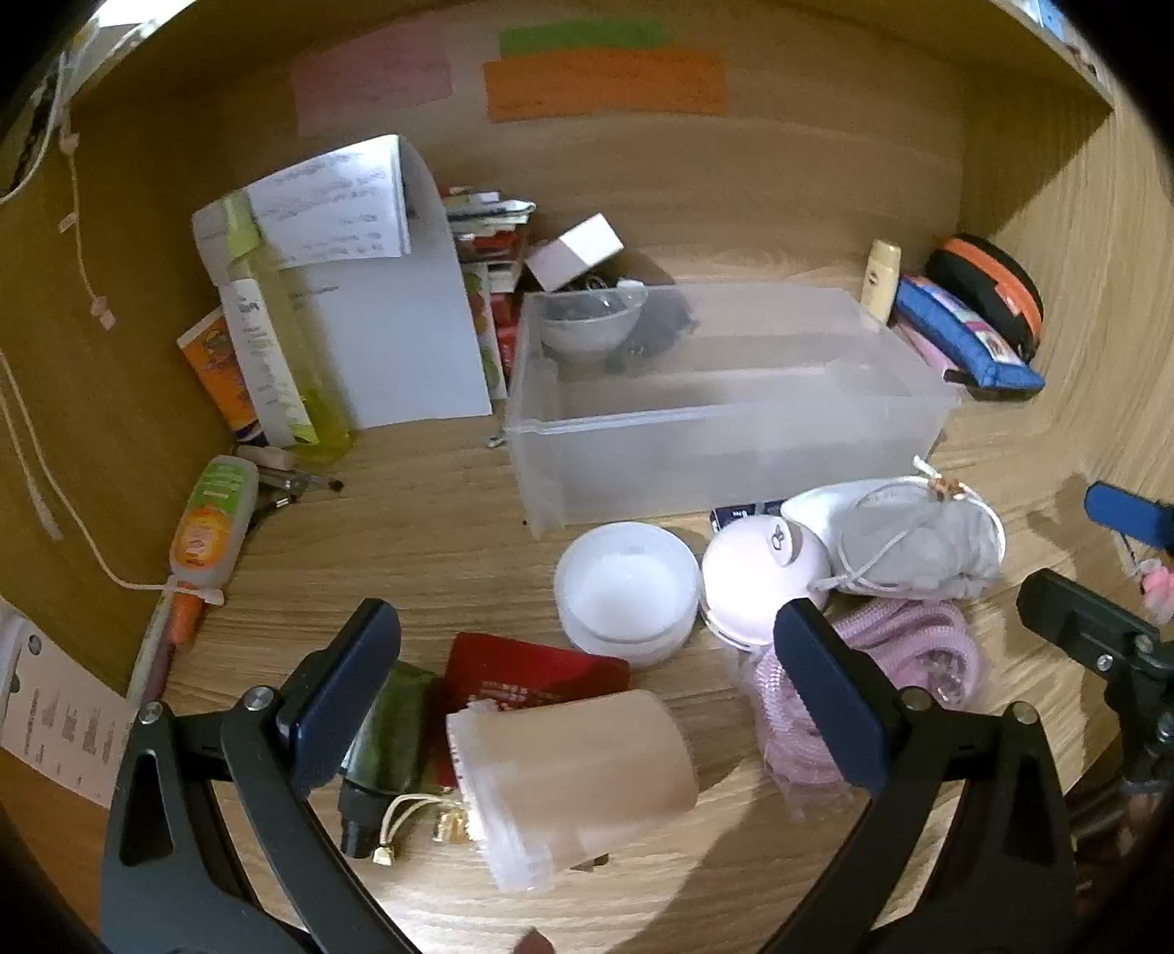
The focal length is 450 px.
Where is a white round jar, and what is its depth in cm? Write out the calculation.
Pixel: (628, 588)
Opposite edges: (555, 568), (697, 613)
Apparent size = √((697 - 555)² + (613 - 568)²) = 149 px
Physical size ≈ 6.4 cm
Depth = focal length × physical size / apparent size = 450 × 6.4 / 149 = 19.3 cm
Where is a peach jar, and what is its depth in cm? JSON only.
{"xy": [580, 771], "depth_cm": 10.6}
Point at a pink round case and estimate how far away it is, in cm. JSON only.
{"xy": [764, 580], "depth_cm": 17.3}
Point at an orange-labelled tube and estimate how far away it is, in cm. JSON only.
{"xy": [210, 522], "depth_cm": 23.1}
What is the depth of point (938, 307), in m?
0.32
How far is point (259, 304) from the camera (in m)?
0.22
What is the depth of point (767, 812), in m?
0.13
